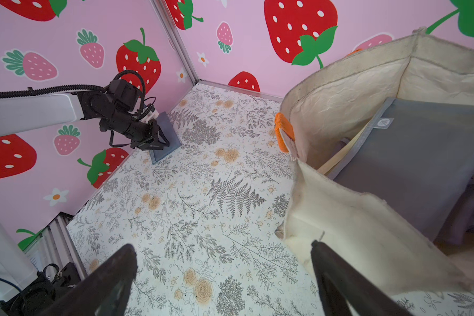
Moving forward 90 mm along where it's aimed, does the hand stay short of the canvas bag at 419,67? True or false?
true
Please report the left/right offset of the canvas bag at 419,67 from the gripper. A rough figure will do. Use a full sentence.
Lining my fingers up with the canvas bag at 419,67 takes a sideways move of 27 cm right.
